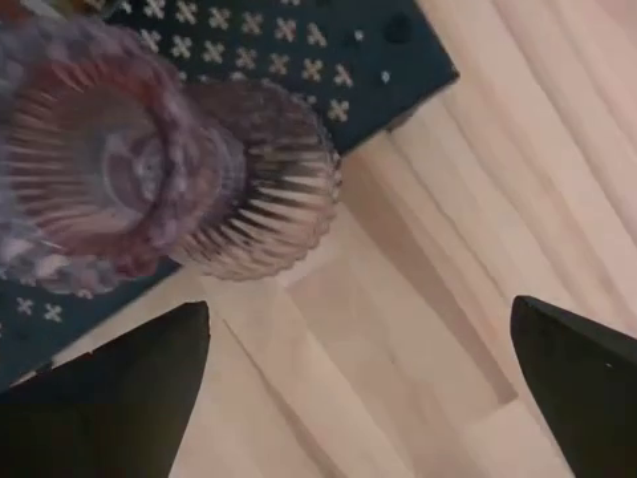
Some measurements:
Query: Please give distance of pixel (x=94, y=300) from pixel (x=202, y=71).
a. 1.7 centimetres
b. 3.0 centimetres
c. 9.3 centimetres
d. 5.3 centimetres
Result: c
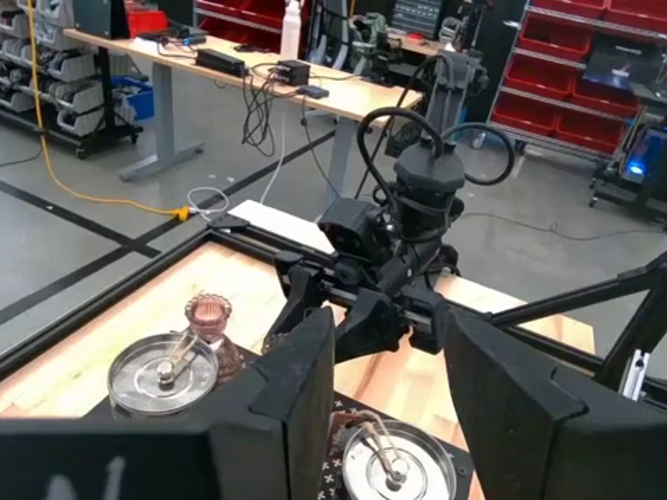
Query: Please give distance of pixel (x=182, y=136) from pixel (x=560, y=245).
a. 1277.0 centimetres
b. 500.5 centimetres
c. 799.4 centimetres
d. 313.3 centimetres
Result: d
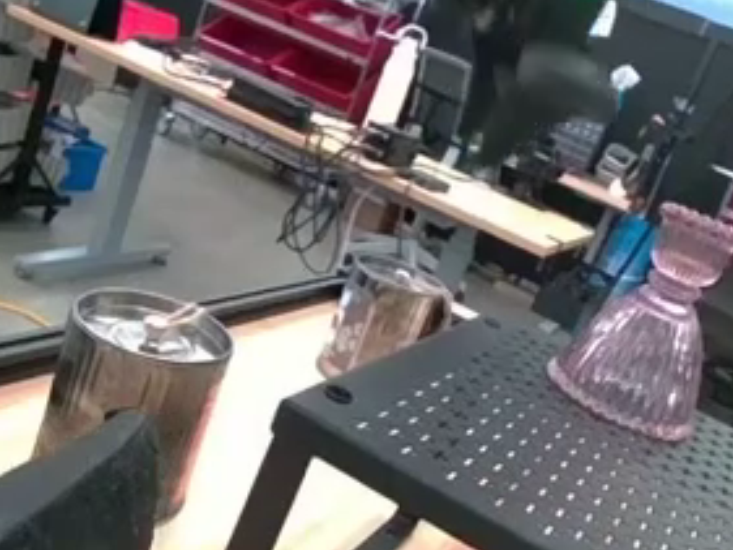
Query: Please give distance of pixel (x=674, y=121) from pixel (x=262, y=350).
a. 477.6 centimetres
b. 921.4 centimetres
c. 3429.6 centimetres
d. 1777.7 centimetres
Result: a
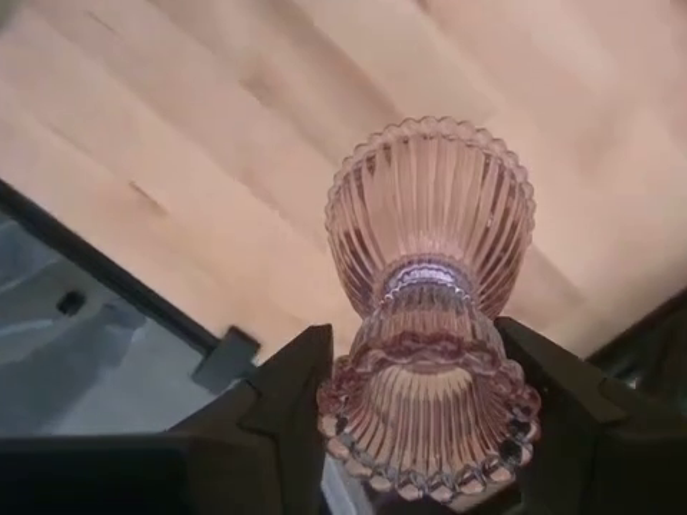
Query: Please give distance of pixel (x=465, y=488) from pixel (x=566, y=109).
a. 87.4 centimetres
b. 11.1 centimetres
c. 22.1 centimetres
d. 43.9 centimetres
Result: c
